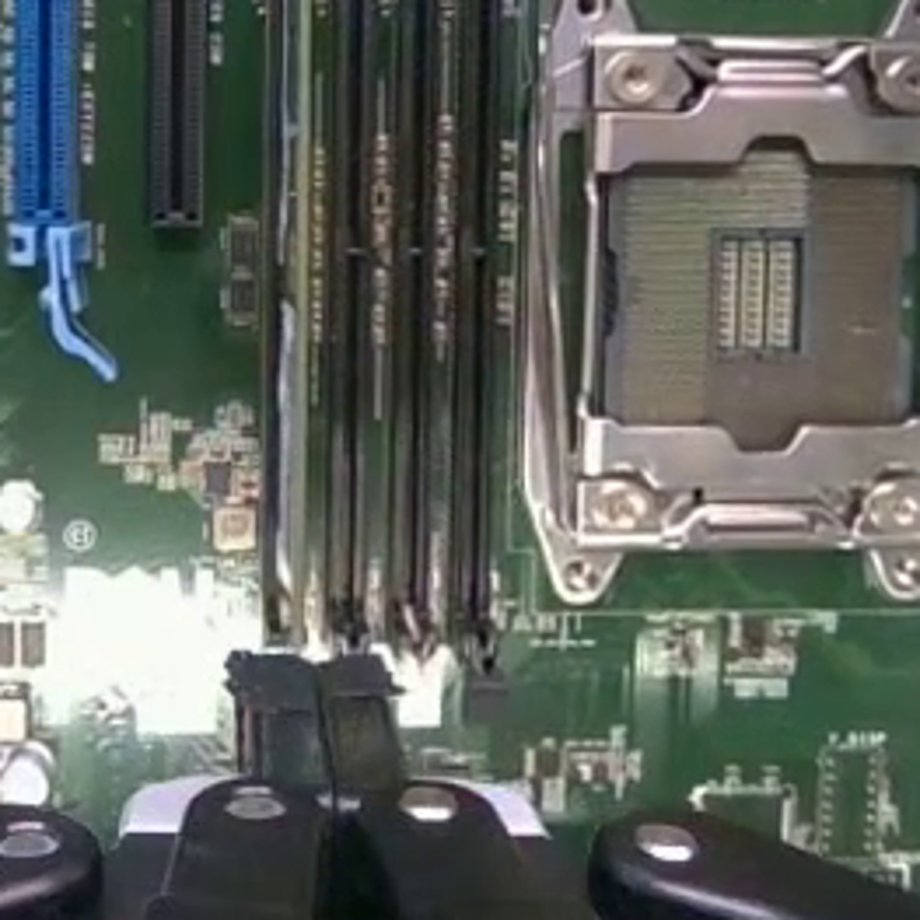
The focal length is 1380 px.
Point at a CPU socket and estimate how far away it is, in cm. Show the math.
Pixel: (760, 348)
Endpoints: (762, 41), (767, 548)
Size in pixels = √((767 − 762)² + (548 − 41)²) = 507 px
Real size ≈ 8.3 cm
Depth = focal length × real size ÷ size in pixels = 1380 × 8.3 ÷ 507 = 22.6 cm
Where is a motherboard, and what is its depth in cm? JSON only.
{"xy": [442, 43], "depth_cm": 22.5}
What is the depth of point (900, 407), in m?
0.230
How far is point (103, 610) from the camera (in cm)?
22.9
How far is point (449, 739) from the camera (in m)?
0.232
